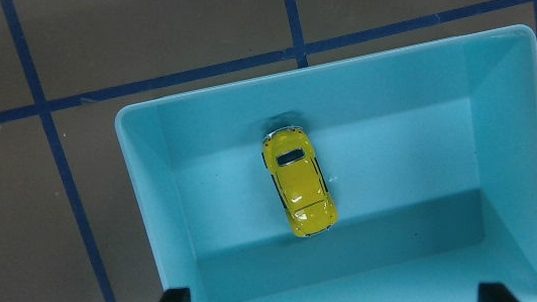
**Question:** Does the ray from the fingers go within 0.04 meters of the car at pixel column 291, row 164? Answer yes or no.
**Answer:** yes

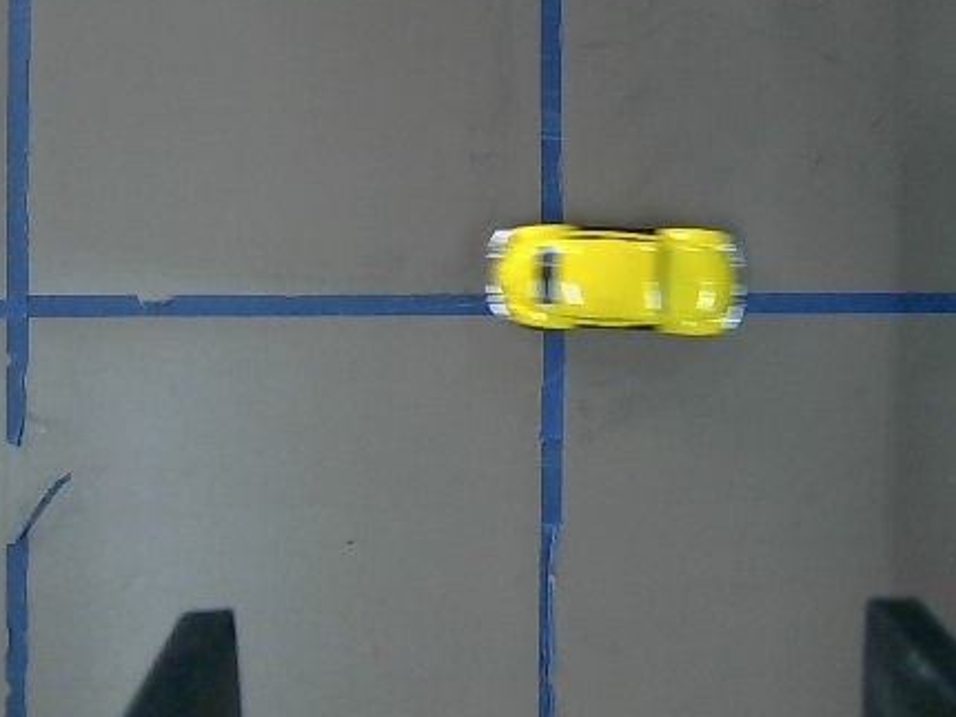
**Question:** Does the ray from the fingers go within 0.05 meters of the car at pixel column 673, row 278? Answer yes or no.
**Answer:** no

